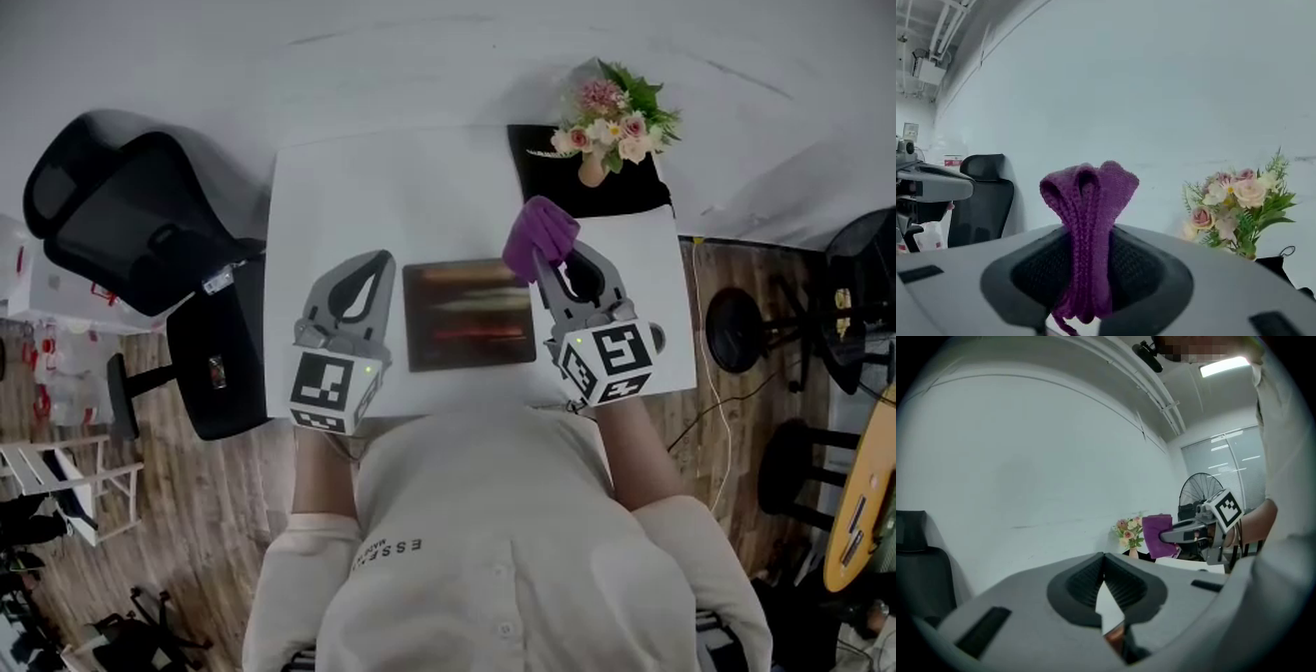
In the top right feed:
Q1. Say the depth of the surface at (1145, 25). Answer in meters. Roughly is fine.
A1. roughly 0.41 meters

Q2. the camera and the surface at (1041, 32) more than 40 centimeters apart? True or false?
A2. true

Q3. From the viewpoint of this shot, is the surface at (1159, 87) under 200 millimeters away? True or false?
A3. false

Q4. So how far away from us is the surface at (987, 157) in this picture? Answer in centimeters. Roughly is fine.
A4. roughly 80 centimeters

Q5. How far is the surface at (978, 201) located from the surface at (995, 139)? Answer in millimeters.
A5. roughly 408 millimeters

